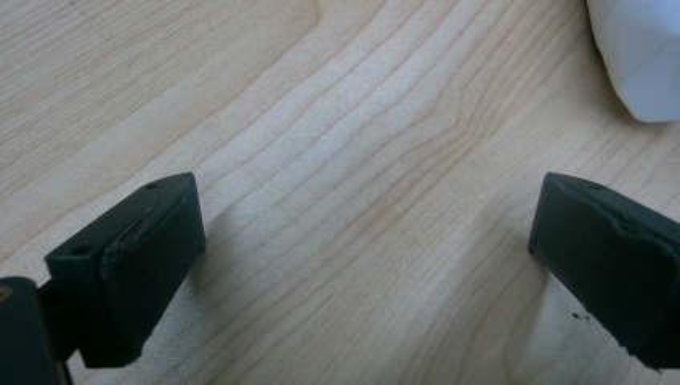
The camera sees point [533, 40] at a depth of 0.125 meters.
The direct distance between point [504, 353] and point [61, 169] works out to 0.138 meters.
The camera sees point [61, 169] at a depth of 0.106 meters.
Looking through the camera, point [74, 84] is about 0.117 meters away.
